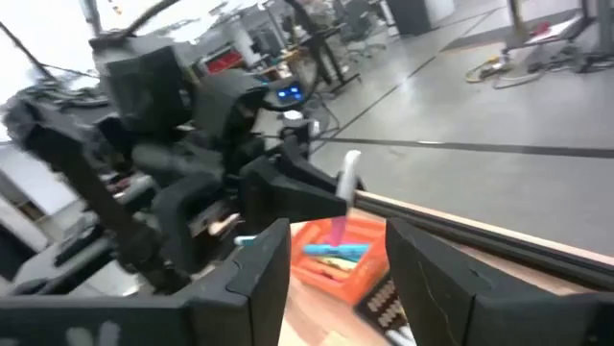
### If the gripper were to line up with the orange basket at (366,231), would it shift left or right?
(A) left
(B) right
B

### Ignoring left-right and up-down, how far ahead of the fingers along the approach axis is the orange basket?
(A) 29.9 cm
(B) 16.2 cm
A

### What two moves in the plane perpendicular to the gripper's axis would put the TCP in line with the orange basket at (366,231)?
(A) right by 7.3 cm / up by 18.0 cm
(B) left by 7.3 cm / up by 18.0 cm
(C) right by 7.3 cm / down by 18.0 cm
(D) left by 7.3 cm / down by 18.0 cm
C

